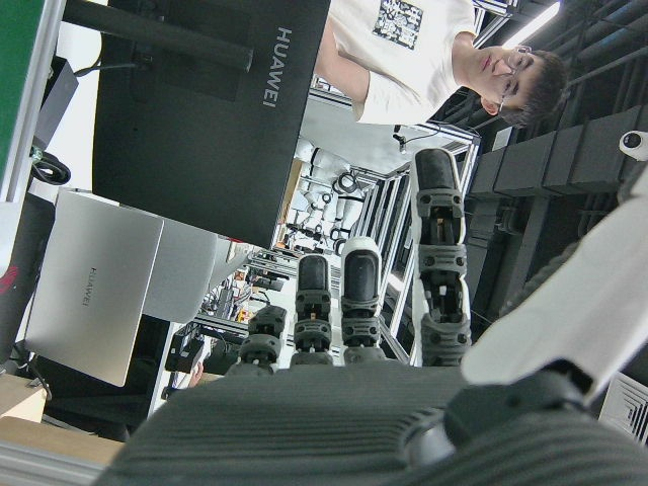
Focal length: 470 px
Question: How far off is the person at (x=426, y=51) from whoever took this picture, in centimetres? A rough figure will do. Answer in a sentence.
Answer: The depth of the person at (x=426, y=51) is 127cm.

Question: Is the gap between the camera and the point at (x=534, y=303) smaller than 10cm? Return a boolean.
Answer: true

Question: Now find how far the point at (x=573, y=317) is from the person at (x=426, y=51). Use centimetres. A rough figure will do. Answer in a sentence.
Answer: The 3D distance between the person at (x=426, y=51) and the point at (x=573, y=317) comes to 133cm.

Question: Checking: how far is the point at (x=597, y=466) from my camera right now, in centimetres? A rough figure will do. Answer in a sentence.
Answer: The camera is separated from the point at (x=597, y=466) by 7cm.

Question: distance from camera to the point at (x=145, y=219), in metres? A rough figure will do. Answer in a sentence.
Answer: Looking through the camera, the point at (x=145, y=219) is about 0.82m away.

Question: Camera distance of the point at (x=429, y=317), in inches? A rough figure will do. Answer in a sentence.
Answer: The distance between the lens and the point at (x=429, y=317) is 7in.

